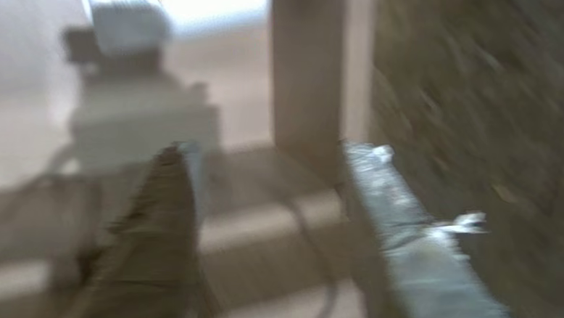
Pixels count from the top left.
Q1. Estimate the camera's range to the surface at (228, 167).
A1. Depth: 38.5 centimeters.

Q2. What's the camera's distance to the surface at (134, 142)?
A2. The depth is 37.0 centimeters.

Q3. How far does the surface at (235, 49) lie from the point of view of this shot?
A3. Estimated at 38.0 centimeters.

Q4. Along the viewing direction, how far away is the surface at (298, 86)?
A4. That's 36.1 centimeters.

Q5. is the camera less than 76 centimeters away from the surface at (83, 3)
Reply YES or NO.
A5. YES

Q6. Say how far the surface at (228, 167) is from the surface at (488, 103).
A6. ~20.2 centimeters

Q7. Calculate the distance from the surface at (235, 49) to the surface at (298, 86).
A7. It's about 6.3 centimeters.

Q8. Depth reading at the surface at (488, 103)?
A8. I'd estimate 36.1 centimeters.

